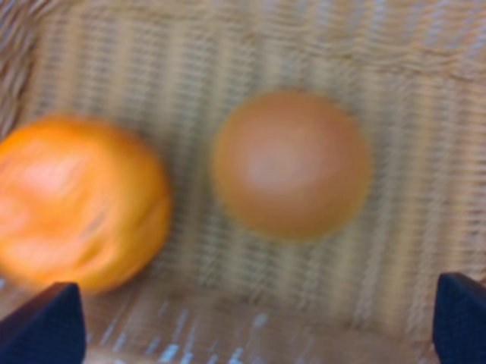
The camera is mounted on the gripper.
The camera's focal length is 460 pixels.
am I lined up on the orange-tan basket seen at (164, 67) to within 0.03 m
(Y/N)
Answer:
N
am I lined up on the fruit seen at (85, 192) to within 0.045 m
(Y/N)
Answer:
N
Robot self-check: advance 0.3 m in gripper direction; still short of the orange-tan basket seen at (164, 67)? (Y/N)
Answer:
N
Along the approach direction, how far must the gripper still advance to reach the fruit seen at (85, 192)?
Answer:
around 4.9 cm
